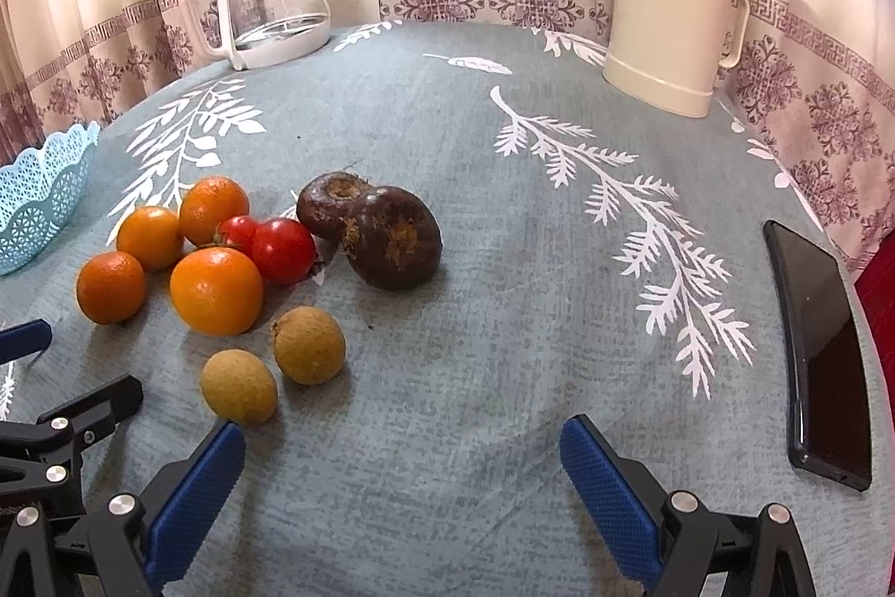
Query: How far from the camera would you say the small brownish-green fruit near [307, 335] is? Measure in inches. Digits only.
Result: 5.1
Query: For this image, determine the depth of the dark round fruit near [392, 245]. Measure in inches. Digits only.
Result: 6.0
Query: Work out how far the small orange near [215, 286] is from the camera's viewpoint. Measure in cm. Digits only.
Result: 14.0
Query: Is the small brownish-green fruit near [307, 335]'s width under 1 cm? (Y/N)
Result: N
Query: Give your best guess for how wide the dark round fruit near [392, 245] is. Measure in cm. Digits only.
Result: 4.0
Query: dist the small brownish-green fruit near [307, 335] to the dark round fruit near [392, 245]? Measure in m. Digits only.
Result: 0.049
